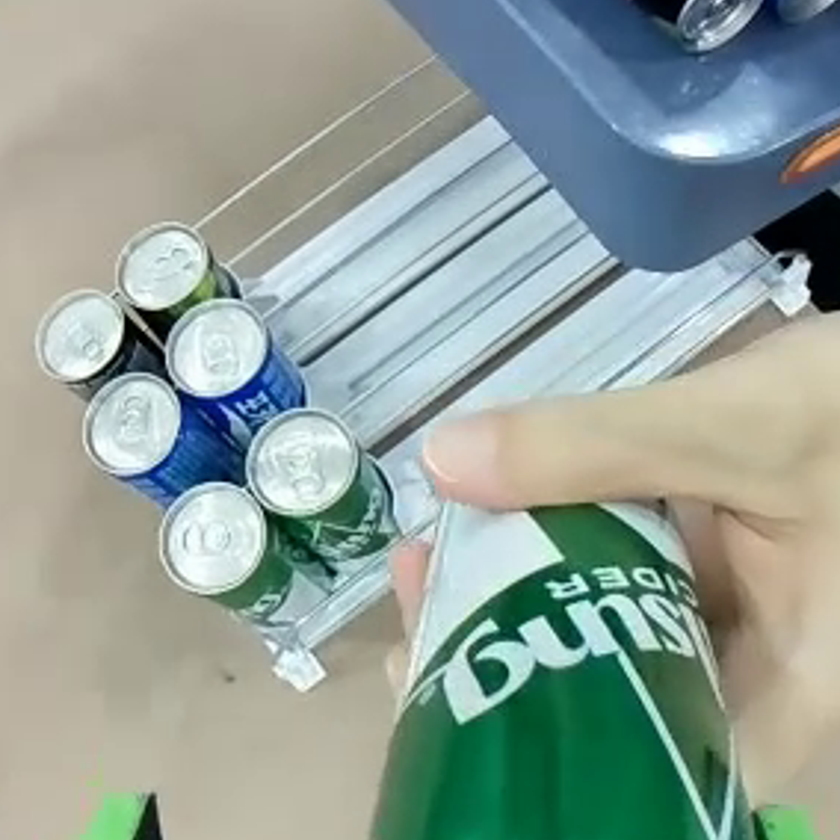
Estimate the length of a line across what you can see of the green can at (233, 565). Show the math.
Real size ≈ 4.3 cm
Edges: (205, 594), (272, 527)
Apparent size = √((272 − 205)² + (594 − 527)²) = 95 px
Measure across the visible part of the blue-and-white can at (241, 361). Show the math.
Real size ≈ 4.6 cm
Edges: (192, 398), (271, 340)
Apparent size = √((271 − 192)² + (398 − 340)²) = 98 px
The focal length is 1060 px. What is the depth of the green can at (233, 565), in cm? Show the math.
Depth = focal length × real size ÷ apparent size = 1060 × 4.3 ÷ 95 = 48.0 cm
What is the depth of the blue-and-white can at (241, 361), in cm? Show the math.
Depth = focal length × real size ÷ apparent size = 1060 × 4.6 ÷ 98 = 49.8 cm
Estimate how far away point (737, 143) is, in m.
0.400
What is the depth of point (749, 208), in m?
0.367
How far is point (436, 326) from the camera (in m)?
0.632
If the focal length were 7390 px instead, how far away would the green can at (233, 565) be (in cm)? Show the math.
Depth = focal length × real size ÷ apparent size = 7390 × 4.3 ÷ 95 = 334.5 cm
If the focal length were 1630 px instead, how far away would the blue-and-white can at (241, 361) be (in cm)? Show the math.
Depth = focal length × real size ÷ apparent size = 1630 × 4.6 ÷ 98 = 76.5 cm
